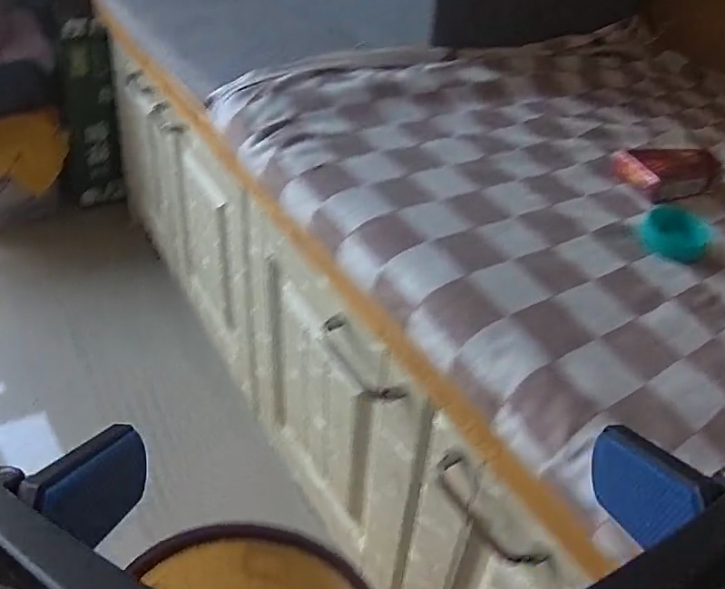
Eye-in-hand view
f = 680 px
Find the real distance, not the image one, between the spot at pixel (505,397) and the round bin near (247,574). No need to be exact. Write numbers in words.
thirty-nine centimetres

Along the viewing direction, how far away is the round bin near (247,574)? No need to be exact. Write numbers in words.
sixty centimetres

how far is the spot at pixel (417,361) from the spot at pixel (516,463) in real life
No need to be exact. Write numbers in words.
nine centimetres

